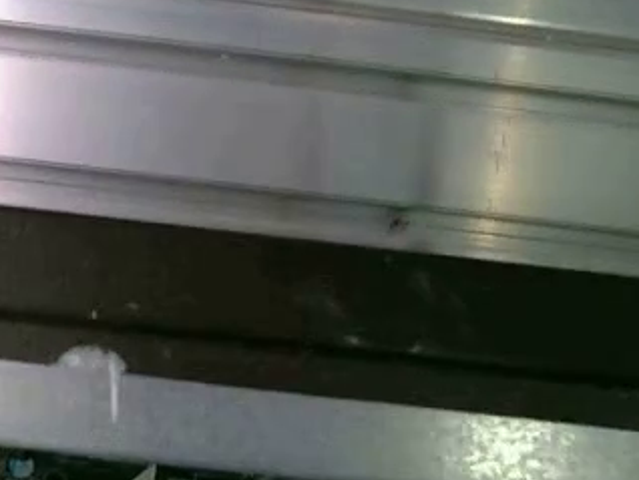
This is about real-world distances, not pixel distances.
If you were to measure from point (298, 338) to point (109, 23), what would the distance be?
0.18 metres

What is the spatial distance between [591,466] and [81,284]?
0.04 metres

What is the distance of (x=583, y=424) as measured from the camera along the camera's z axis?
6.6 centimetres

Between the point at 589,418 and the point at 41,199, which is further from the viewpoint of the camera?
the point at 41,199

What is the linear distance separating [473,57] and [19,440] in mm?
206

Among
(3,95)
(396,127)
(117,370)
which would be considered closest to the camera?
(117,370)

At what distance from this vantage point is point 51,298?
5.9 centimetres

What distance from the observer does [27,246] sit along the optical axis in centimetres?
5.8

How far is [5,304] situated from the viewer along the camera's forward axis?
0.06m

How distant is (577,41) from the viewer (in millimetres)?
245

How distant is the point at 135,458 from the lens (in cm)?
6.1

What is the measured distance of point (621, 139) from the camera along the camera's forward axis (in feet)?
0.81

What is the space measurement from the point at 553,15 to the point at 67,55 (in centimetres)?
14.1

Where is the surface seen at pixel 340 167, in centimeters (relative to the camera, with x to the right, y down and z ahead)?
(0.5, -2.1, 23.6)

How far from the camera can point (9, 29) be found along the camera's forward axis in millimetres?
219

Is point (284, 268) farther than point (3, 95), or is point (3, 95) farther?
point (3, 95)

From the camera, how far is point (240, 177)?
23.1 cm

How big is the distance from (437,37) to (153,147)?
0.09m

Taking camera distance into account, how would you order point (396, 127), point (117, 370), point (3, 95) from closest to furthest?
point (117, 370)
point (3, 95)
point (396, 127)

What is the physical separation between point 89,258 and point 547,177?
0.20 metres

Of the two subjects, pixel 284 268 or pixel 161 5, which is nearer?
pixel 284 268

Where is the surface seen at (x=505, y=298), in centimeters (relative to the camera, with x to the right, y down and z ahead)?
(1.4, 0.5, 6.5)

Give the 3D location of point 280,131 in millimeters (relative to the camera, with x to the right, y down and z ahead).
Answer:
(-12, -32, 233)
